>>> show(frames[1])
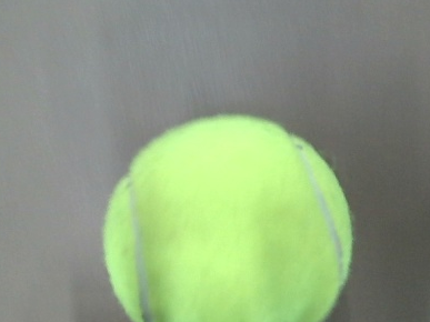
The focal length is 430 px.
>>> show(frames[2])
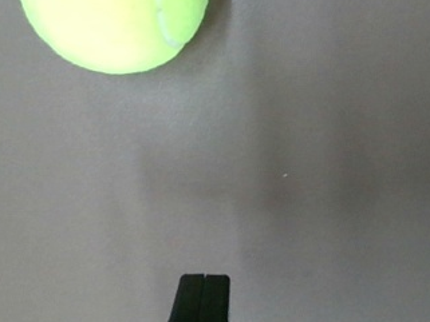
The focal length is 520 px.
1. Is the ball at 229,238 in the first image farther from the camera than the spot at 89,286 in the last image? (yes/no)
no
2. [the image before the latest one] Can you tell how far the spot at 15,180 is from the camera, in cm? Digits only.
15.5
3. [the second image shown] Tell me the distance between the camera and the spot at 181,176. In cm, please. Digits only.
23.6
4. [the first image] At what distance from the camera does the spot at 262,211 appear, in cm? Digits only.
13.1
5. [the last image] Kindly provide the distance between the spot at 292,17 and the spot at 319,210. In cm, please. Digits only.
8.7
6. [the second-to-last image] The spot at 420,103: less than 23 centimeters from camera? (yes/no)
yes
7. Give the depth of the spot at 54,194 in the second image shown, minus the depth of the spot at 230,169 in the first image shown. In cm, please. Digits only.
11.2
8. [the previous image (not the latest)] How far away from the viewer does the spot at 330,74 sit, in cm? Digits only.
13.9
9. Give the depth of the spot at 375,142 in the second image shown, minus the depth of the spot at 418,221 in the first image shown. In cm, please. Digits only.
8.6
